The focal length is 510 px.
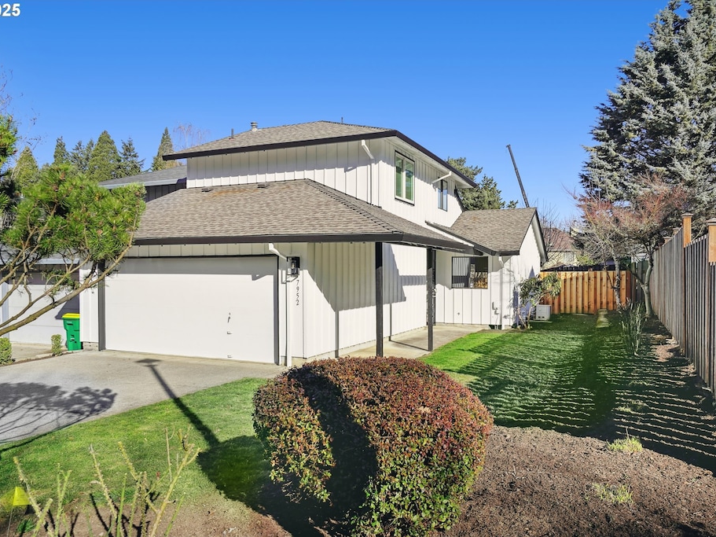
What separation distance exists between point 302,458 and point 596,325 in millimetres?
15562

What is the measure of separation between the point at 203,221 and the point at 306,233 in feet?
10.9

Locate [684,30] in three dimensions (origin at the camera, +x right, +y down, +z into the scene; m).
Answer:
(15.42, -11.26, 23.90)

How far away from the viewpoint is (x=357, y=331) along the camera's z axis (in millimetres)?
12423

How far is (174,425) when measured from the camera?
6413 millimetres

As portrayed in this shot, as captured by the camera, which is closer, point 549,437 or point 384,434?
point 384,434

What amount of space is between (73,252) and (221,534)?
252cm

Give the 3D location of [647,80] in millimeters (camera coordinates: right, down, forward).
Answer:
(13926, -9046, 24377)

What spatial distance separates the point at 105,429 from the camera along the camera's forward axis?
630 centimetres

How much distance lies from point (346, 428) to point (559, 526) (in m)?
1.59

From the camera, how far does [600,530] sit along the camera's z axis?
133 inches

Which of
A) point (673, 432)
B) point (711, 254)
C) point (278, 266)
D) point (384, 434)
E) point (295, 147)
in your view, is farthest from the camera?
point (295, 147)

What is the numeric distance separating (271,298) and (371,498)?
772 cm

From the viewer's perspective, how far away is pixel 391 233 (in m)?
9.10

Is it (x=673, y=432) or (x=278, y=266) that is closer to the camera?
(x=673, y=432)

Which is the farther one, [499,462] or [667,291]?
[667,291]

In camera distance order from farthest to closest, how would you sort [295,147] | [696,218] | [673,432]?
[696,218] → [295,147] → [673,432]

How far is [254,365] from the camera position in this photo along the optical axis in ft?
34.7

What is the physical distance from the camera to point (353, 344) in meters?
12.2

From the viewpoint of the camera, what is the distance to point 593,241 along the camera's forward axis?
24880mm

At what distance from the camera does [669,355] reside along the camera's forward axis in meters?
9.33

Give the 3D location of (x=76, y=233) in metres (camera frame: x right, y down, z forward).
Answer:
(-2.15, -0.27, 3.94)

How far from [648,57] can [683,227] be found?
65.2 ft
